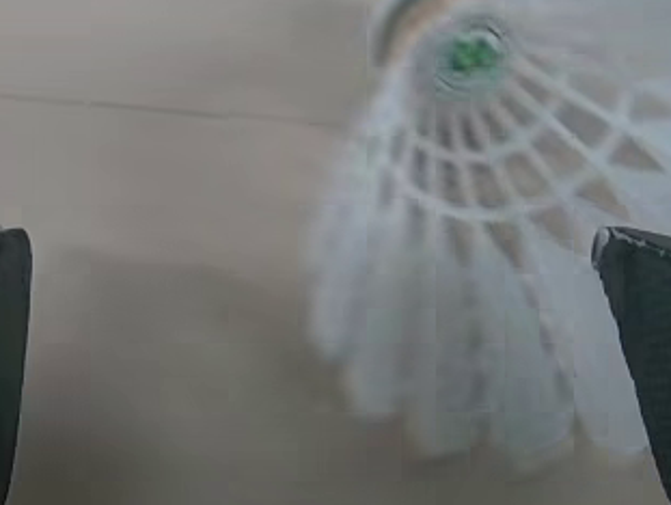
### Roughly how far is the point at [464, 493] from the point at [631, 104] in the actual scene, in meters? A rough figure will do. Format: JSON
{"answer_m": 0.09}

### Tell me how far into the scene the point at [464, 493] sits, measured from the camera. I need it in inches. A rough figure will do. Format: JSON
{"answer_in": 4}

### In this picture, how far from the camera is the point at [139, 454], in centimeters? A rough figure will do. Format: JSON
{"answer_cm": 11}

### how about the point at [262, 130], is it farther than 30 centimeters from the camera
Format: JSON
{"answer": false}

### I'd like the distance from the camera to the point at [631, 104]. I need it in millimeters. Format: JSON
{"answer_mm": 161}

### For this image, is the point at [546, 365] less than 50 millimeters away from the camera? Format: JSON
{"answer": false}

